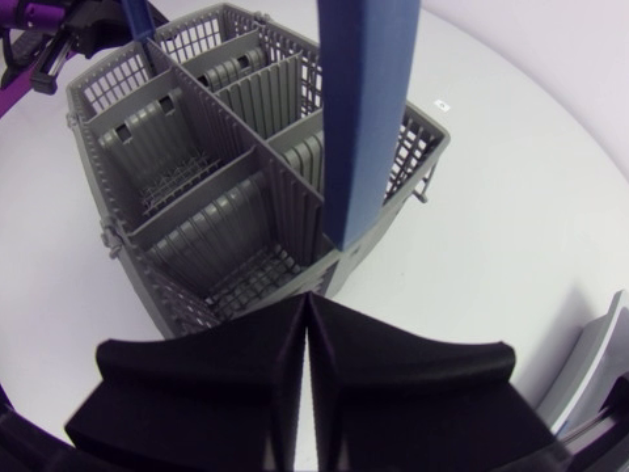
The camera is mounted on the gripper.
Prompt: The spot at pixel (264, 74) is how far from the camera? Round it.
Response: 0.17 m

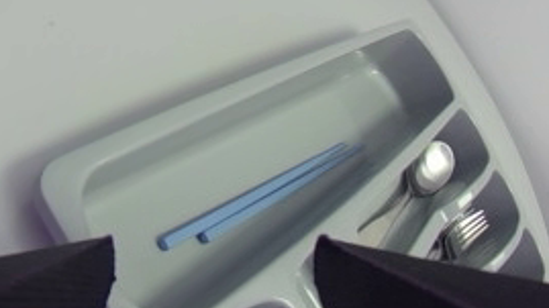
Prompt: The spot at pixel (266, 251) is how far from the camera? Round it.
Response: 0.23 m

